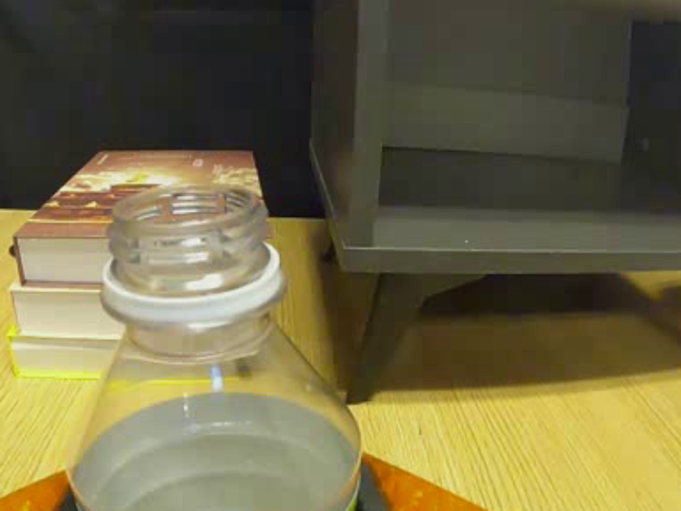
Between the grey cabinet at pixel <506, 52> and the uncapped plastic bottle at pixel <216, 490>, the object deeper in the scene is the grey cabinet.
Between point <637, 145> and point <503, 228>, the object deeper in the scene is point <637, 145>.
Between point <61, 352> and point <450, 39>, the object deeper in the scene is point <450, 39>.
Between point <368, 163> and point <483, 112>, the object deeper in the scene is point <483, 112>.
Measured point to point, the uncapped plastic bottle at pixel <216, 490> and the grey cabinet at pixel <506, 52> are 22.5 inches apart.
